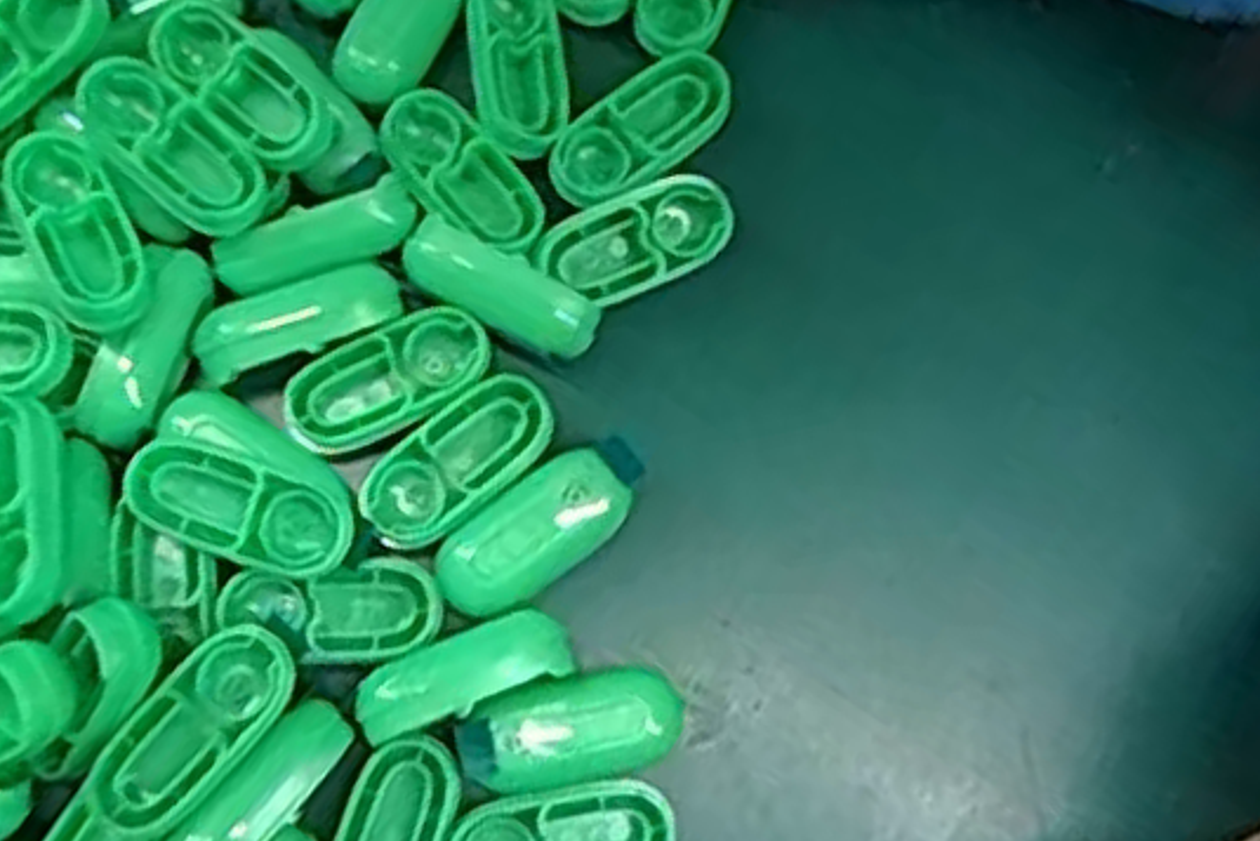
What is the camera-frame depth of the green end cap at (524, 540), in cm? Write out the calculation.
Opposite edges: (447, 605), (632, 457)
Actual size across the view ~ 3.7 cm
Size in the image = sqrt((632 - 447)**2 + (605 - 457)**2) = 237 px
Focal length ~ 1450 px
Depth = focal length * actual size / size in the image = 1450 * 3.7 / 237 = 22.6 cm
